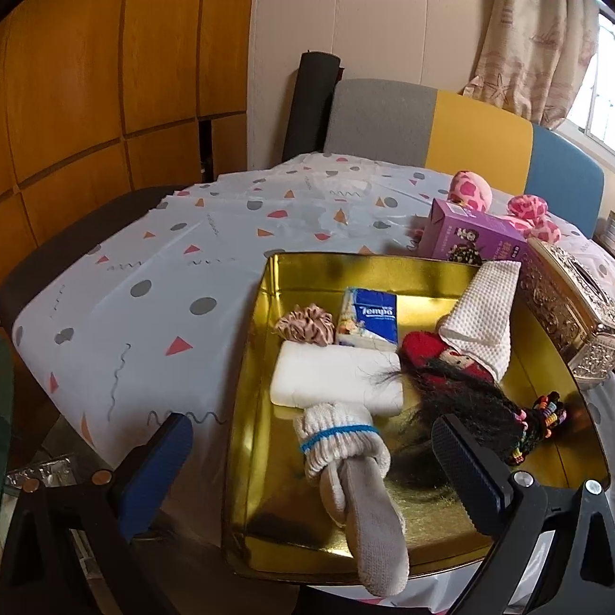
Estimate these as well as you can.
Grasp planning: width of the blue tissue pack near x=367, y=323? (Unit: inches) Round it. Approximately 2 in.
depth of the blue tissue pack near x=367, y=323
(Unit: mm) Its depth is about 245 mm.
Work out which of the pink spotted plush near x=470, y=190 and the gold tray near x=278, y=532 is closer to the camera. That's the gold tray.
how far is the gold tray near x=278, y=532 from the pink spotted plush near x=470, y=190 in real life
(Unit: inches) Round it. Best guess: 18 in.
